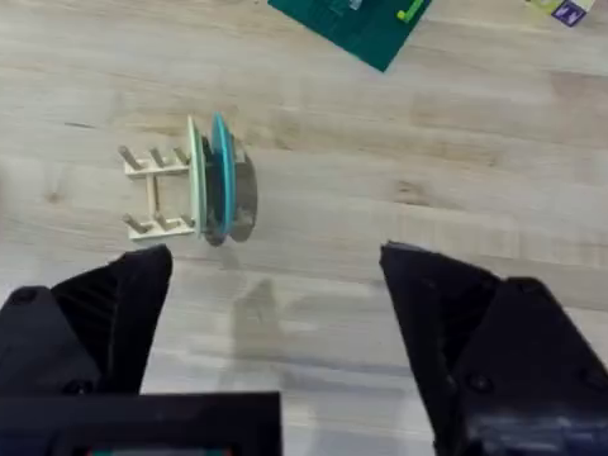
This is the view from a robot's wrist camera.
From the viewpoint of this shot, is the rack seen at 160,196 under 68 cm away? yes
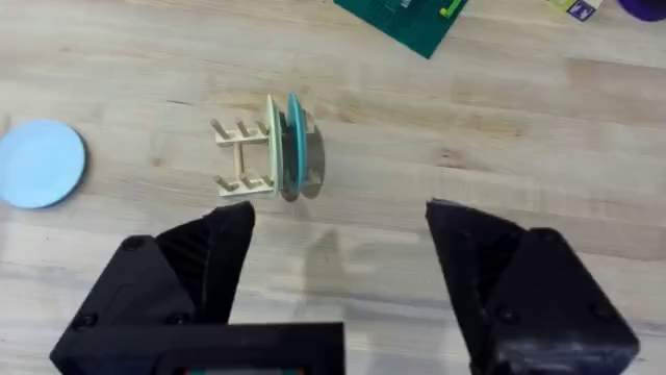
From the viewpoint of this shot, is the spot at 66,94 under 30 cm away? no
